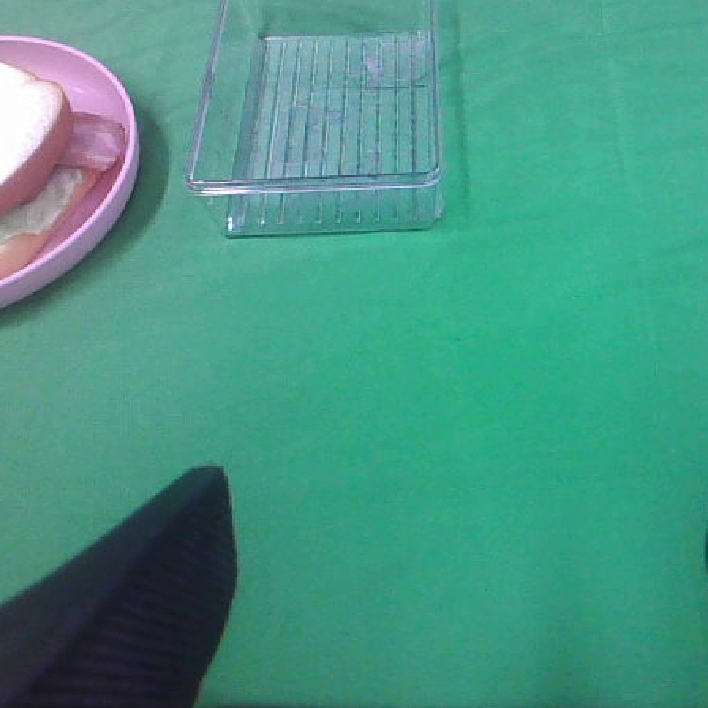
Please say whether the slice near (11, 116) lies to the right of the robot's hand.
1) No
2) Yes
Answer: 1) No
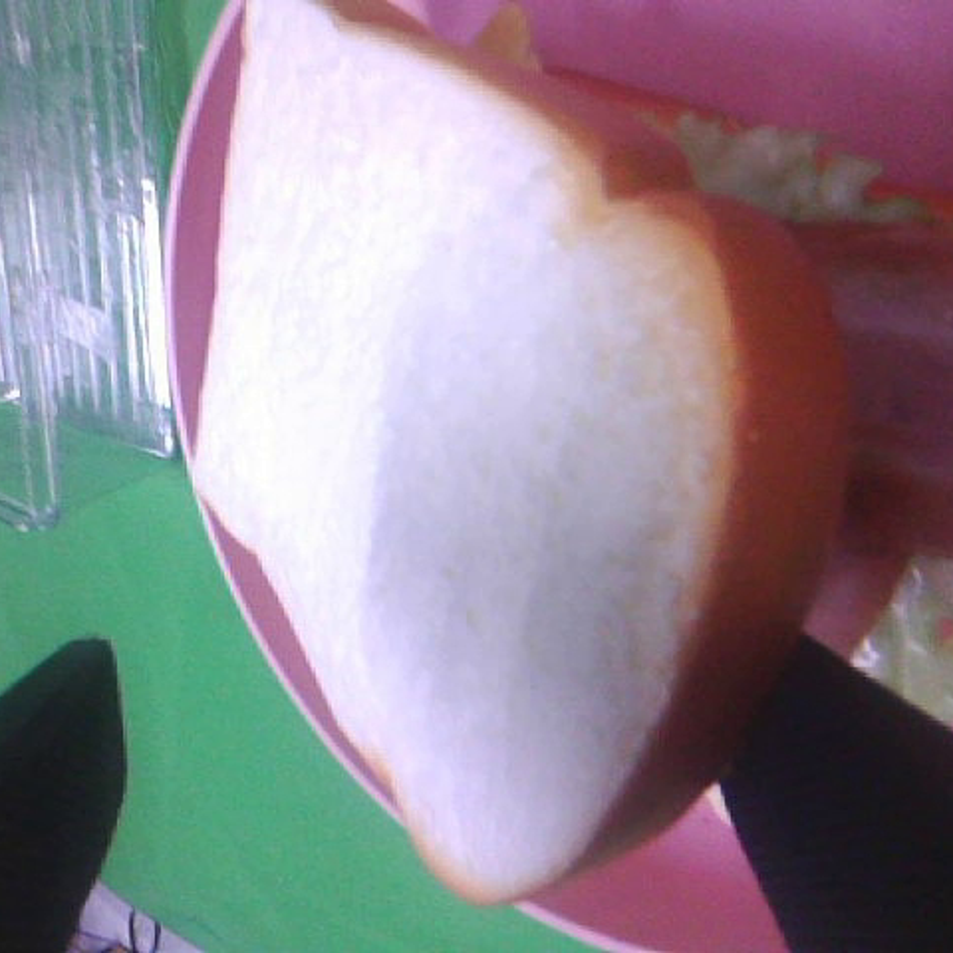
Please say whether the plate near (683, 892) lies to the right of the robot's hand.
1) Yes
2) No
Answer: 1) Yes
